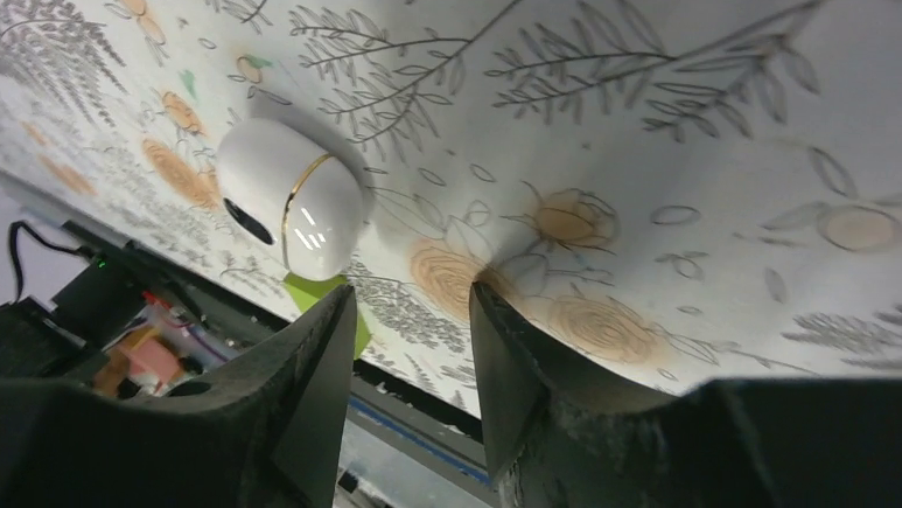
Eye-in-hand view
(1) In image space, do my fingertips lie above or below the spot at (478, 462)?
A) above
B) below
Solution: A
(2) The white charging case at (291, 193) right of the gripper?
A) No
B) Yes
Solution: A
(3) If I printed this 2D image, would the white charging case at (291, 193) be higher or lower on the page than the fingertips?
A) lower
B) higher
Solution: B
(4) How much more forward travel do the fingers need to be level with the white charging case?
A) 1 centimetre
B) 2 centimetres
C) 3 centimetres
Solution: A
